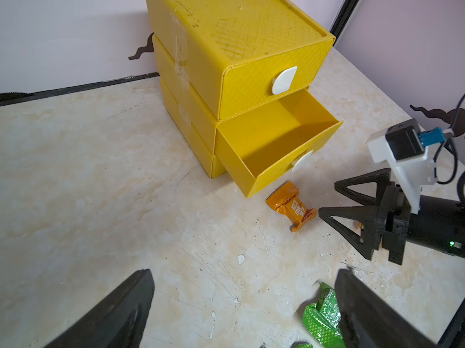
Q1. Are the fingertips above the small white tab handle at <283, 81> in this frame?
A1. no

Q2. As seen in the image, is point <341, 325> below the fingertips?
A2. yes

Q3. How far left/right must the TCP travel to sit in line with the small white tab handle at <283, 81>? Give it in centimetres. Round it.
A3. right by 6 cm

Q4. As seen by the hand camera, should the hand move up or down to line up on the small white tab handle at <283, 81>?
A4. up

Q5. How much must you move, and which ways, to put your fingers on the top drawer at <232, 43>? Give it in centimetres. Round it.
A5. left by 1 cm, then up by 11 cm, then forward by 19 cm

